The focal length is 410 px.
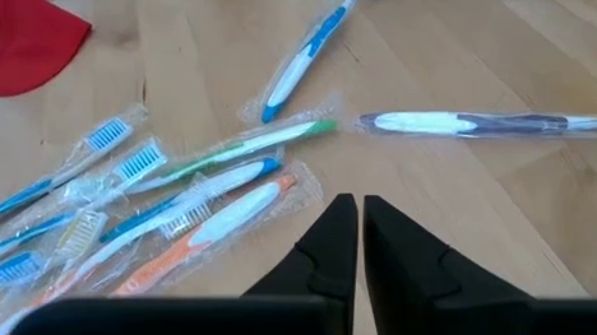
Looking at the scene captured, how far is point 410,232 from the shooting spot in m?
0.082

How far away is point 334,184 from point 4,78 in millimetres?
348

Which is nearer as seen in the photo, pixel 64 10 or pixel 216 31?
pixel 216 31

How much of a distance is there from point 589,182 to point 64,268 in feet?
0.982

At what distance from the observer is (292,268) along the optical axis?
68 mm

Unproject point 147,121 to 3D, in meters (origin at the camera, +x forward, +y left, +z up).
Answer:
(0.322, 0.115, 0.036)

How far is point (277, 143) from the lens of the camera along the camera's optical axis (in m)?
0.271

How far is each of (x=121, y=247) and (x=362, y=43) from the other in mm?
218

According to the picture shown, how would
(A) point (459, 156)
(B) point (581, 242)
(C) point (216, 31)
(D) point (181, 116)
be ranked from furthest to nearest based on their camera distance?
(C) point (216, 31) → (D) point (181, 116) → (A) point (459, 156) → (B) point (581, 242)

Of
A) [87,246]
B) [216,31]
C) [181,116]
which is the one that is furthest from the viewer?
[216,31]

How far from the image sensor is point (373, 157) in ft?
0.832

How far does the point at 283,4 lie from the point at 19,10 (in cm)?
27.1

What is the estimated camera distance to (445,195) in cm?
22.8

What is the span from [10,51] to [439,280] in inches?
19.15

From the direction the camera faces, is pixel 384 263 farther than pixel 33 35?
No

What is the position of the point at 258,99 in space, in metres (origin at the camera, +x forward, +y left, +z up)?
(0.306, 0.029, 0.050)

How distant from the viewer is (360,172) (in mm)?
249

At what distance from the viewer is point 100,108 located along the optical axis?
0.346m

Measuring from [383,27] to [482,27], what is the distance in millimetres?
74

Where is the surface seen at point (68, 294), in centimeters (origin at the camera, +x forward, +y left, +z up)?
(24.3, 12.8, -7.1)

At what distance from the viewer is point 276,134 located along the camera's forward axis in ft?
0.884

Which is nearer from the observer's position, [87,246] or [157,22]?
[87,246]

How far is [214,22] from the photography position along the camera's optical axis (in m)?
0.379
